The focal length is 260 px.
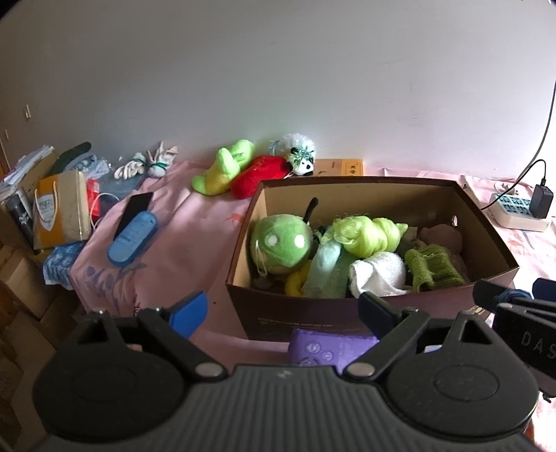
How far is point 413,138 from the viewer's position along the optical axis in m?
0.578

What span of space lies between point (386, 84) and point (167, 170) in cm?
67.3

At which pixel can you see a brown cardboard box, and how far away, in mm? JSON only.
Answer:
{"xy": [243, 236], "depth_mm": 305}

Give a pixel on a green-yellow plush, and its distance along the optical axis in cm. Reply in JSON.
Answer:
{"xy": [226, 170], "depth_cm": 56.6}

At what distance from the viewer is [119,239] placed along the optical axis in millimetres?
457

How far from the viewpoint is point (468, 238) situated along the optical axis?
32.0 cm

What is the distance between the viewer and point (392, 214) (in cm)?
40.9

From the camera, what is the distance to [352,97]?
0.556 meters

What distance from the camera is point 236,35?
0.505 meters

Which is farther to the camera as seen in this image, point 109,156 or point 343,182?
point 109,156

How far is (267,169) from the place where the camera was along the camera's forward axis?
580mm

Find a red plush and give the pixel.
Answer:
(257, 176)

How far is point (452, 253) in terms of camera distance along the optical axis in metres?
0.319

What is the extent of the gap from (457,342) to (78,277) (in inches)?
25.76

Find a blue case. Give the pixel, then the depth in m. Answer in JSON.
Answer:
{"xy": [132, 238], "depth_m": 0.467}

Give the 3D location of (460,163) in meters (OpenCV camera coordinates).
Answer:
(0.477, -0.185, 0.578)

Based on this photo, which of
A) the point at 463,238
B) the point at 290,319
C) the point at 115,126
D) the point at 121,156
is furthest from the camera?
the point at 121,156

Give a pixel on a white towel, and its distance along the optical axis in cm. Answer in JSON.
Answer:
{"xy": [379, 273], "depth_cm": 25.5}

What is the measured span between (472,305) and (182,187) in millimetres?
662

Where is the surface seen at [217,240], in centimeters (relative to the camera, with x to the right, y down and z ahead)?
(-13.4, 1.7, 48.7)

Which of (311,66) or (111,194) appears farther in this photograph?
(111,194)

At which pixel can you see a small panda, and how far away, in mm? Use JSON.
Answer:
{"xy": [302, 158], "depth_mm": 603}

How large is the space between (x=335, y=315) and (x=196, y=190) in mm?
502
